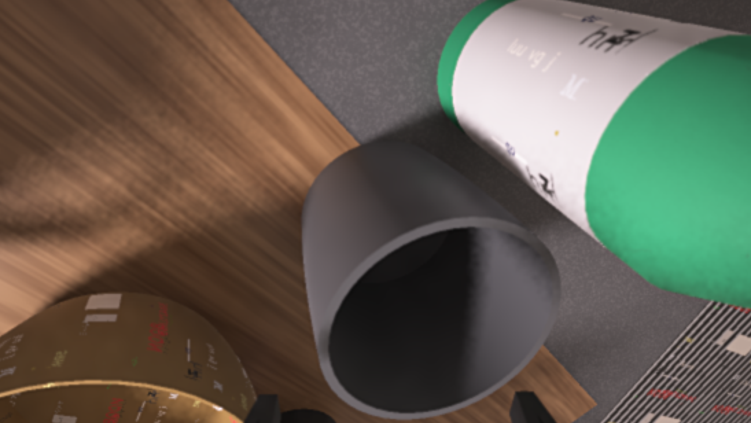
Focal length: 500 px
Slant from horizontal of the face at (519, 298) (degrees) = 88°
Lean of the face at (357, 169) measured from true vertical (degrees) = 5°
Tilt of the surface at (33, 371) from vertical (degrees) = 2°
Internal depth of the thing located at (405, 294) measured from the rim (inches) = 2.7 in
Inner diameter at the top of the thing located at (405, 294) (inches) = 2.8 in
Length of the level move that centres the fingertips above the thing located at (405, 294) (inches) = 0.8 in
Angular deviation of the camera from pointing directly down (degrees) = 32°
